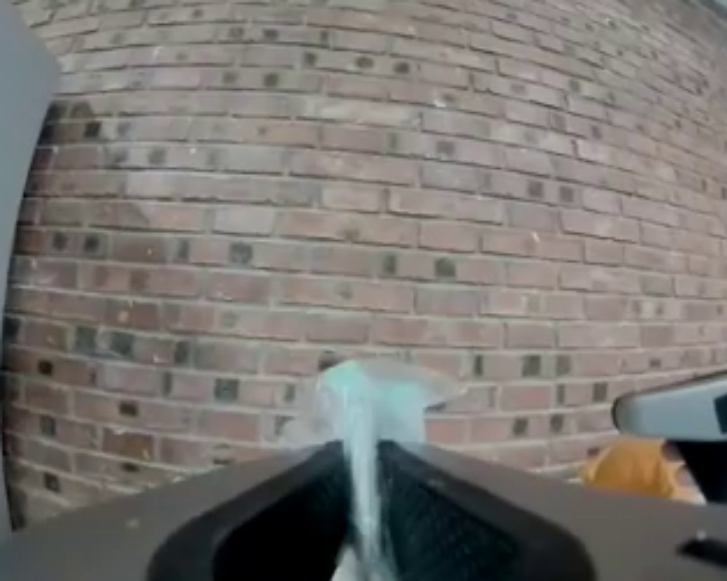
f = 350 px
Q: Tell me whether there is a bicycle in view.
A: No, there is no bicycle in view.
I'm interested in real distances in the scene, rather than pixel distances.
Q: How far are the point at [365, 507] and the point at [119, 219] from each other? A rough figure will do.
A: About 660 mm
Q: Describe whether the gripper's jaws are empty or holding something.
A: The jaws are holding a pale, translucent item.
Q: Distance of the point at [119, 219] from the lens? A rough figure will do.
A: About 547 mm
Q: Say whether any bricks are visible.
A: Yes, many bricks.
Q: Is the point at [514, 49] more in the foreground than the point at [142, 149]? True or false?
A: False
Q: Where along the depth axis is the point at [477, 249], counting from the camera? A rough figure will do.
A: About 631 mm
